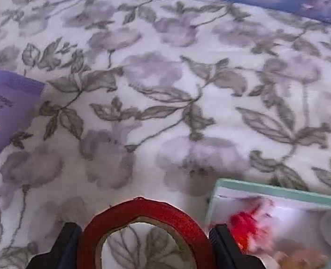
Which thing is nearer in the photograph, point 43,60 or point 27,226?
point 27,226

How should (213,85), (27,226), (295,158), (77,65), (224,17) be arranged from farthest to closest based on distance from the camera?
(224,17), (77,65), (213,85), (295,158), (27,226)

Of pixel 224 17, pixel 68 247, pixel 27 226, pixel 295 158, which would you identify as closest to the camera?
pixel 68 247

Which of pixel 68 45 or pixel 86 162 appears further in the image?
pixel 68 45

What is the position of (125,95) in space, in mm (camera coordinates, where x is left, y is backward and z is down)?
(40, -289, -40)

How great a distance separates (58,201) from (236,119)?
180 mm

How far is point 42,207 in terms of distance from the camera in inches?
9.11

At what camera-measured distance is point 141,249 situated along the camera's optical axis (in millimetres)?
211

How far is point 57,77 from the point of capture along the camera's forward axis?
1.020 feet

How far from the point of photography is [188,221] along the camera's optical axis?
11.0cm

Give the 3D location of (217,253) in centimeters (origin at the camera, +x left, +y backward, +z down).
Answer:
(-2.0, -10.3, 4.5)

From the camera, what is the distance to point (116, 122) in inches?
10.79

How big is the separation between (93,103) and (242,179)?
0.534 ft

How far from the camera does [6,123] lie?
0.488ft

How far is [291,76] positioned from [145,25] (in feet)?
0.619

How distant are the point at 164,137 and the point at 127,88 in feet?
0.228

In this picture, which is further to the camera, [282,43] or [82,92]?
[282,43]

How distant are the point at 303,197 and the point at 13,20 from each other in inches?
18.15

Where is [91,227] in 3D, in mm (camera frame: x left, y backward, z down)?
(29, -108, 37)

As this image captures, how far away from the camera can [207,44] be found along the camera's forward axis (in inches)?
12.85

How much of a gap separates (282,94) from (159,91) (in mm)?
128

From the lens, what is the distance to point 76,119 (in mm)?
277

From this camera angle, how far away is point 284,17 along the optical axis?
1.161 feet
